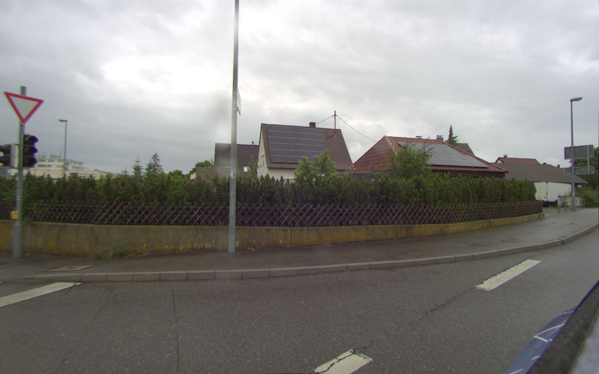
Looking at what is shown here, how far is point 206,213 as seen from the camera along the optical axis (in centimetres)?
830

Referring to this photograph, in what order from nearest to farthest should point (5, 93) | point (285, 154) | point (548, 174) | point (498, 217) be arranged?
1. point (5, 93)
2. point (498, 217)
3. point (285, 154)
4. point (548, 174)

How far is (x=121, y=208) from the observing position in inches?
310

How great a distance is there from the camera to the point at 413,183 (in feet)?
30.3

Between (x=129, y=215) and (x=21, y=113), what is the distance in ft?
12.4

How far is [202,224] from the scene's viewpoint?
786 centimetres

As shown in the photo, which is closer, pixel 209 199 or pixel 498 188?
pixel 209 199

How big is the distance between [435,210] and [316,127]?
26.8m

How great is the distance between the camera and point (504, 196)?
488 inches

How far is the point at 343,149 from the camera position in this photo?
111 feet

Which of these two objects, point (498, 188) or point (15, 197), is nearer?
point (15, 197)

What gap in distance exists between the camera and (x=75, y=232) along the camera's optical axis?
7.95m

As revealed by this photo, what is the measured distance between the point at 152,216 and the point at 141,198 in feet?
1.75

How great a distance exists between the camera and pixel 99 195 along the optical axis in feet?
27.2

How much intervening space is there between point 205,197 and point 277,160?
2249 centimetres

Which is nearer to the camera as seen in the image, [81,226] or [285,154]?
[81,226]

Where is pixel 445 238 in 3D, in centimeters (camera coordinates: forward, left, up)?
(865, -417, -149)

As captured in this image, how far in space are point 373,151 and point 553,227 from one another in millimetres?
12896

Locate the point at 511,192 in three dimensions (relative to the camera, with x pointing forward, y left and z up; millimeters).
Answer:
(12479, -8701, -344)

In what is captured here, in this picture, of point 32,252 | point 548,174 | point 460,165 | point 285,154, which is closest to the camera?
point 32,252

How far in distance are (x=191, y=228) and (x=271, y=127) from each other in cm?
2671

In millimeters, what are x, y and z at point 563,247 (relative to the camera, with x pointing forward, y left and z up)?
(7857, -6810, -1577)

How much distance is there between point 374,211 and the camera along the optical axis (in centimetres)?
863
